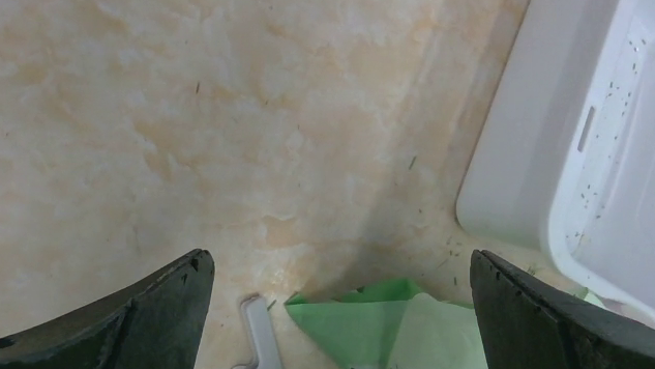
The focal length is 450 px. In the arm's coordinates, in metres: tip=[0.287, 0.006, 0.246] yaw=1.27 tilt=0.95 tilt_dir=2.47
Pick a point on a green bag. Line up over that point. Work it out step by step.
Green bag: at (398, 338)
Going straight down, the gripper lands at: (207, 224)
Offset right in the picture ≈ 0.130 m
Offset up in the picture ≈ -0.086 m
Picture right, in the arm's axes = (cos(yaw), sin(yaw)) = (cos(1.27), sin(1.27)) = (0.296, 0.955)
Picture up, in the arm's axes = (-sin(yaw), cos(yaw)) = (-0.955, 0.296)
Move = offset right × picture right + offset up × picture up = 0.130 × (0.296, 0.955) + (-0.086) × (-0.955, 0.296) = (0.121, 0.099) m
Target = tip + move = (0.287, 0.006) + (0.121, 0.099) = (0.408, 0.105) m
Length of the move = √(0.121² + 0.099²) = 0.156 m
Already lined up (within 0.02 m)? 0.156 ≥ 0.02, so no
